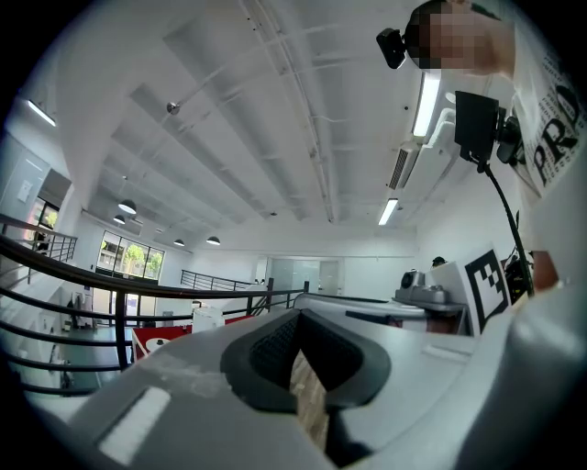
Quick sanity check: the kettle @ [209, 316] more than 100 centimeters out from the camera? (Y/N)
N
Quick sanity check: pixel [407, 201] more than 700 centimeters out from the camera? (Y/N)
N
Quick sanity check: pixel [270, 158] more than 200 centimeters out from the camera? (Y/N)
Y
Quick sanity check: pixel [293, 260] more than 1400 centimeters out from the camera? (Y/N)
N
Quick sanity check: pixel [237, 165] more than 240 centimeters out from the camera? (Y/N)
Y
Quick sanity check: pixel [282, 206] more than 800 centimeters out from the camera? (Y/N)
N
